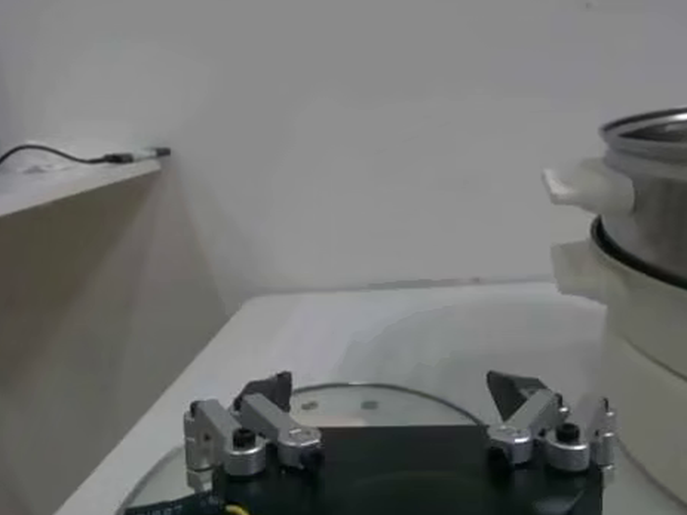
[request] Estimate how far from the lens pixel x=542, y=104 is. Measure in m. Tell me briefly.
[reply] The camera sees pixel x=542, y=104 at a depth of 0.570 metres.
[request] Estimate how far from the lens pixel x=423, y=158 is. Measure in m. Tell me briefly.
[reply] The camera sees pixel x=423, y=158 at a depth of 0.619 metres.
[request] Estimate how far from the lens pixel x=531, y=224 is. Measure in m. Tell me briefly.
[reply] The camera sees pixel x=531, y=224 at a depth of 0.619 metres.
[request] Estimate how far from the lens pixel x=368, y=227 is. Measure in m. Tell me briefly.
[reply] The camera sees pixel x=368, y=227 at a depth of 0.664 metres.
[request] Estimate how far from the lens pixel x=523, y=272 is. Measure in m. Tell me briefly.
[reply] The camera sees pixel x=523, y=272 at a depth of 0.641 metres.
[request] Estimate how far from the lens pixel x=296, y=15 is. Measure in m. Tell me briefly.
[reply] The camera sees pixel x=296, y=15 at a depth of 0.594 metres.
